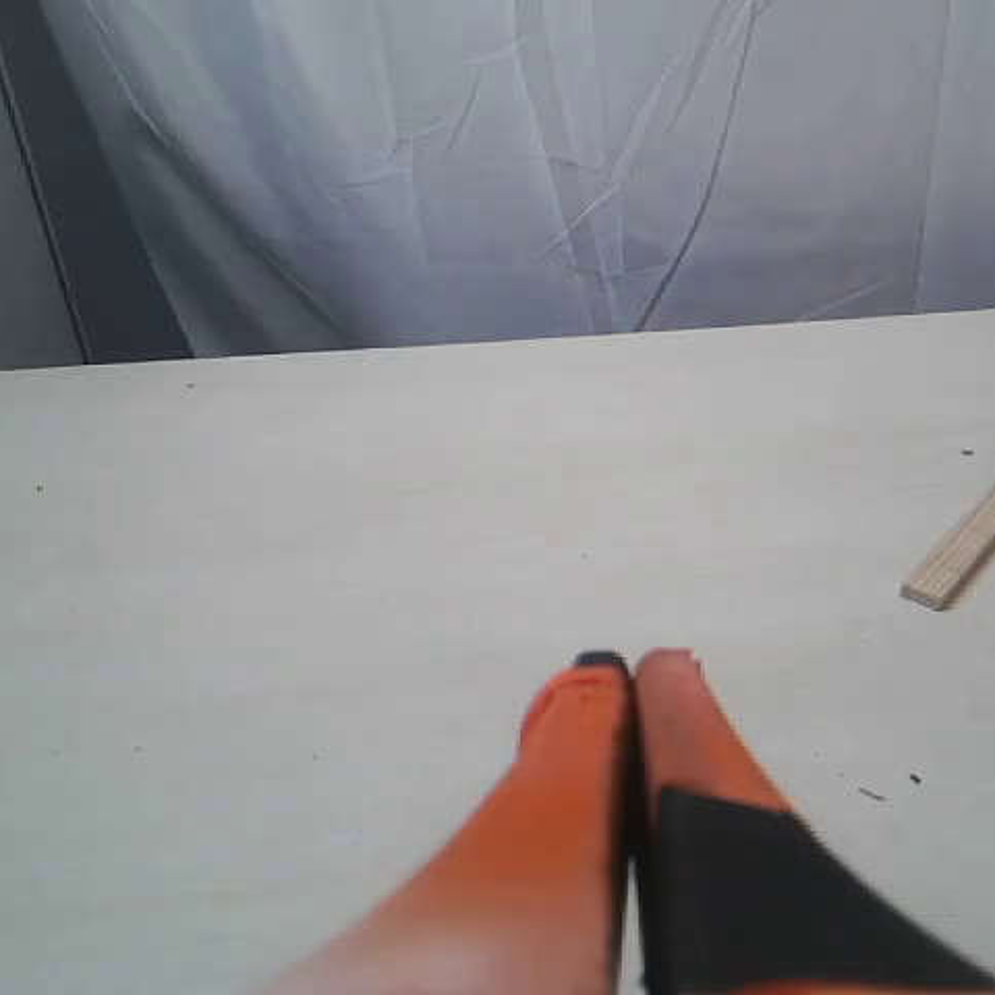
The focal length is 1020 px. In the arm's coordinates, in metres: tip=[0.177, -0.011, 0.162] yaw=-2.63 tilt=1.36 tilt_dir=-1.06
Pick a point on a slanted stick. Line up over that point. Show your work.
Slanted stick: at (971, 544)
Going straight down, the gripper lands: below the picture
Gap right in the picture ~ 0.161 m
Gap up in the picture ~ 0.299 m
Picture right, in the arm's axes = (cos(yaw), sin(yaw)) = (cos(-2.63), sin(-2.63)) = (-0.872, -0.490)
Picture up, in the arm's axes = (-sin(yaw), cos(yaw)) = (0.490, -0.872)
Move = gap right * picture right + gap up * picture up = 0.161 * (-0.872, -0.490) + 0.299 * (0.490, -0.872) = (0.006, -0.340) m
Goal = tip + move = (0.177, -0.011) + (0.006, -0.340) = (0.183, -0.351) m
Distance to move = sqrt(0.006**2 + (-0.340)**2) = 0.340 m
Already lined up (within 0.02 m)? 0.340 >= 0.02, so no
